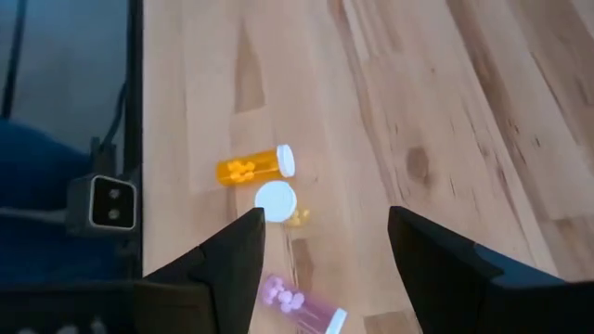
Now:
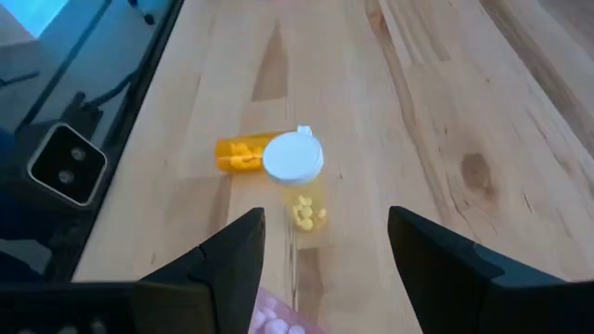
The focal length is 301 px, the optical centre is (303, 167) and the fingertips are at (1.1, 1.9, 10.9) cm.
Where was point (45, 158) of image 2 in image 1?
[96, 206]
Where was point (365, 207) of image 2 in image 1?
[336, 204]
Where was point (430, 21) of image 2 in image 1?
[385, 1]
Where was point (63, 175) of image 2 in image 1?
[111, 213]
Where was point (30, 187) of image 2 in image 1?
[95, 231]
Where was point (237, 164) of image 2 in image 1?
[236, 178]
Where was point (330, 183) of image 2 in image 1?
[308, 186]
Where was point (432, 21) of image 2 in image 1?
[387, 1]
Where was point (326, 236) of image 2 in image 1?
[311, 229]
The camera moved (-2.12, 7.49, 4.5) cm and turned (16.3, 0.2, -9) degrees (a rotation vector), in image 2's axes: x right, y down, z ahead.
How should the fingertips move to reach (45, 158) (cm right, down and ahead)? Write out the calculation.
Same point in image 1: (96, 206)
Lens distortion: small
Corrected for the turn = (96, 206) rotated by (-16.3, -0.2, 9) degrees = (70, 262)
Shift in y = 262 − 158 = 104 px
Pixels from centre = 262 − 167 = 95 px
Depth = (focal length × move down − pixels from centre × move ahead) / shift = (301 × 7.49 − 95 × 4.5) / 104 = (2254.49 − 427.5) / 104 = 1826.99 / 104 = 17.6 cm
Right of the camera ≈ -15.4 cm
Down from the camera ≈ -0.5 cm
From the fingertips = (right, down, depth) − fingertips = (-15.4, -0.5, 17.6) − (1.1, 1.9, 10.9) = (-16.5, -2.4, 6.7) cm
If I closed now, would that point be between the fingertips? no
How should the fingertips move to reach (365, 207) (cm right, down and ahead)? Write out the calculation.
Same point in image 1: (336, 204)
Lens distortion: small
Corrected for the turn = (336, 204) rotated by (-16.3, -0.2, 9) degrees = (324, 302)
Shift in y = 302 − 207 = 95 px
Pixels from centre = 302 − 167 = 135 px
Depth = (focal length × move down − pixels from centre × move ahead) / shift = (301 × 7.49 − 135 × 4.5) / 95 = (2254.49 − 607.5) / 95 = 1646.99 / 95 = 17.3 cm
Right of the camera = (x − centre x) × depth / focal length = (365 − 303) × 17.3 / 301 = 3.6 cm
Down from the camera = (y − centre y) × depth / focal length = (207 − 167) × 17.3 / 301 = 2.3 cm
From the fingertips = (right, down, depth) − fingertips = (3.6, 2.3, 17.3) − (1.1, 1.9, 10.9) = (2.5, 0.4, 6.4) cm
If I closed now, would that point be between the fingertips? no
